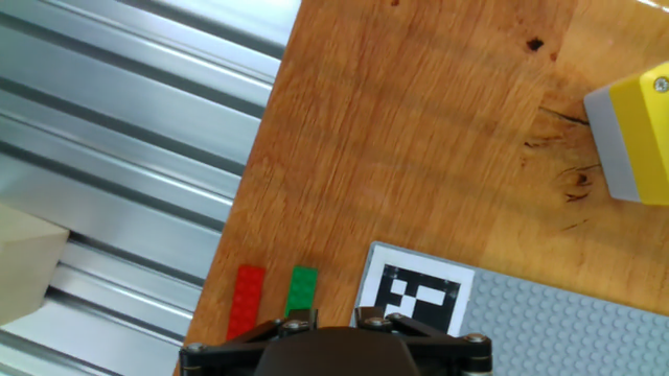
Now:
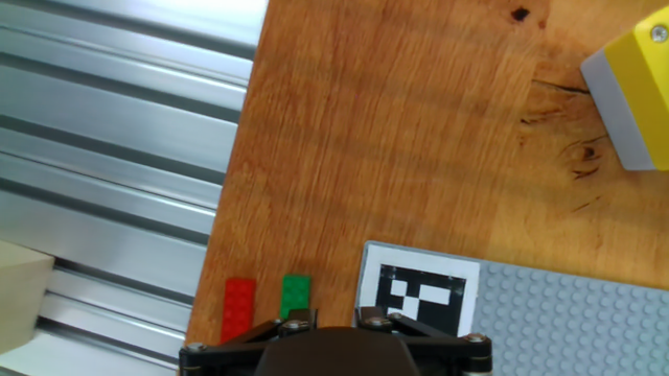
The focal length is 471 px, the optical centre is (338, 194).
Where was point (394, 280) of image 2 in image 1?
[395, 279]
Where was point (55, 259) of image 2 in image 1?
[70, 232]
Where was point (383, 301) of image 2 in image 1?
[382, 298]
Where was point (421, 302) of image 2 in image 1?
[418, 301]
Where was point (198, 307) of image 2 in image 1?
[207, 289]
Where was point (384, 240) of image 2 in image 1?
[389, 242]
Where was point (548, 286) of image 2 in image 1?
[532, 296]
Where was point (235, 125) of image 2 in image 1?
[258, 120]
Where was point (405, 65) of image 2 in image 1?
[424, 80]
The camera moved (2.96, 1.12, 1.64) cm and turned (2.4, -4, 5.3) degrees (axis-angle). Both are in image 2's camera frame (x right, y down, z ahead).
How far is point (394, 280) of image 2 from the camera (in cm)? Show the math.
Same point in image 1: (395, 279)
Lens distortion: small
With the camera's turn undone = (395, 279) rotated by (-2.4, 4, -5.3) degrees = (438, 293)
Parallax in x = 438 − 394 = 44 px
Pixels from centre = 438 − 338 = 100 px
Depth = (focal length × move right − pixels from centre × move ahead) ÷ parallax = (471 × 2.96 − 100 × 1.64) ÷ 44 = (1394.16 − 164) ÷ 44 = 1230.16 ÷ 44 = 28.0 cm
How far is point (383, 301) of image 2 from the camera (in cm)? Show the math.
Same point in image 1: (382, 298)
Lens distortion: small
With the camera's turn undone = (382, 298) rotated by (-2.4, 4, -5.3) degrees = (427, 314)
Parallax in x = 427 − 383 = 44 px
Pixels from centre = 427 − 338 = 89 px
Depth = (focal length × move right − pixels from centre × move ahead) ÷ parallax = (471 × 2.96 − 89 × 1.64) ÷ 44 = (1394.16 − 145.96) ÷ 44 = 1248.2 ÷ 44 = 28.4 cm
